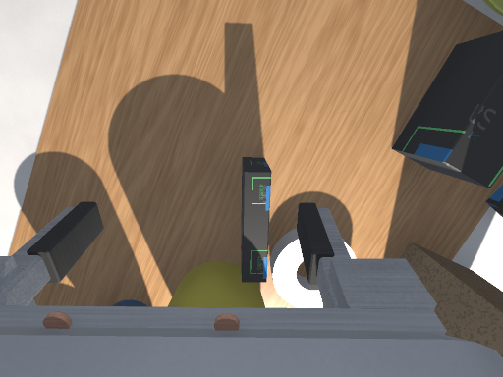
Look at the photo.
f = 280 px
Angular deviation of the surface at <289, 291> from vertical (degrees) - 90°
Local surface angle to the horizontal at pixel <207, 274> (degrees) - 85°
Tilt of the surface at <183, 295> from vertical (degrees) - 5°
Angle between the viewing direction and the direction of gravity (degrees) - 16°
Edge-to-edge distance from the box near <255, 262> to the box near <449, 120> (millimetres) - 103 mm
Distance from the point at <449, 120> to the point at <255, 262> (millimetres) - 156 mm
